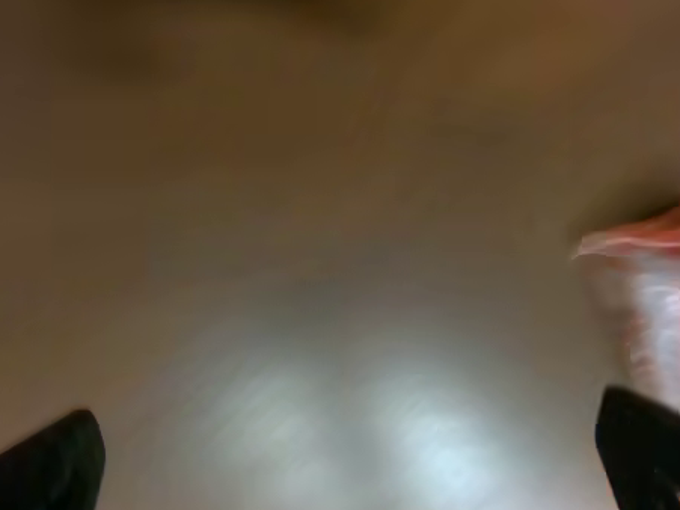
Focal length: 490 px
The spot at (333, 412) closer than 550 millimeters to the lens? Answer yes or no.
yes
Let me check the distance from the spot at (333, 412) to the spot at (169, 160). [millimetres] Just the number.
135
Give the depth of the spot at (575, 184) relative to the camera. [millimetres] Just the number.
206
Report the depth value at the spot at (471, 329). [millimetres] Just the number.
222
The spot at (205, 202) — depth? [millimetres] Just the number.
204
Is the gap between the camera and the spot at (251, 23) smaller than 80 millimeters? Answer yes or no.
no
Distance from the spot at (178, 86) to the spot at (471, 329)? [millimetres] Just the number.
161
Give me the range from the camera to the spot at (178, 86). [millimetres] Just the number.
192
